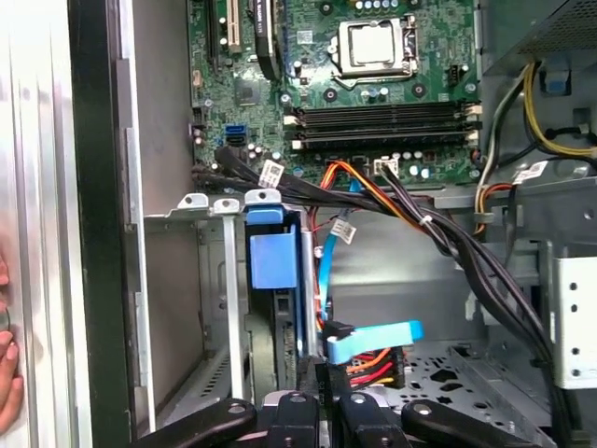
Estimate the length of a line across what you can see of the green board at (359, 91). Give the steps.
Actual span ≈ 24.2 cm
Edges: (192, 91), (476, 91)
Span in the image = 476 − 192 = 284 px
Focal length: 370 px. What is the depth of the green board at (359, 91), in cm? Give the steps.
Depth = focal length × actual span ÷ span in the image = 370 × 24.2 ÷ 284 = 31.5 cm
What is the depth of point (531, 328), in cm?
20.5
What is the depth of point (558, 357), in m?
0.17
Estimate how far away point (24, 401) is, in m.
0.35
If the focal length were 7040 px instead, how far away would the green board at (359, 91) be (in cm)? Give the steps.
Depth = focal length × actual span ÷ span in the image = 7040 × 24.2 ÷ 284 = 599.9 cm
